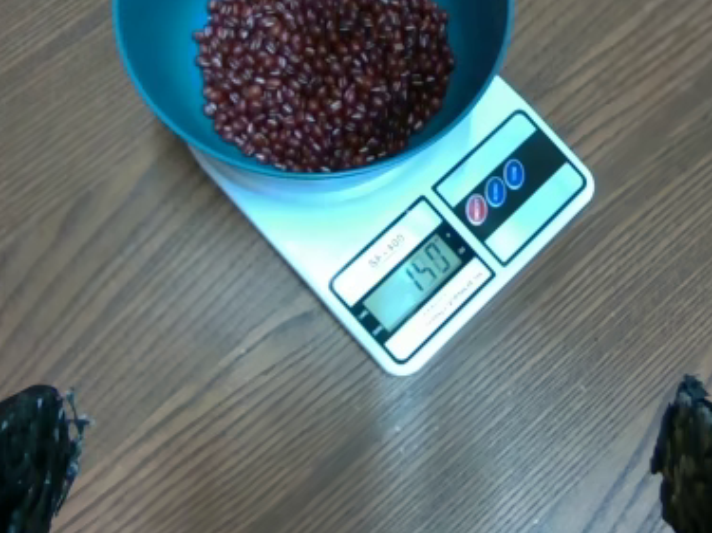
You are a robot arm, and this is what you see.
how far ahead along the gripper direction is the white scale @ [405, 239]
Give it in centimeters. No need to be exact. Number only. 20
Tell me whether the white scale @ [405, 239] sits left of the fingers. No.
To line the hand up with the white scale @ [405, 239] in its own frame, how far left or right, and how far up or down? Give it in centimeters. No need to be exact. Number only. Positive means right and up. (2, -8)
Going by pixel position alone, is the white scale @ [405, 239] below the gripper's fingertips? No.
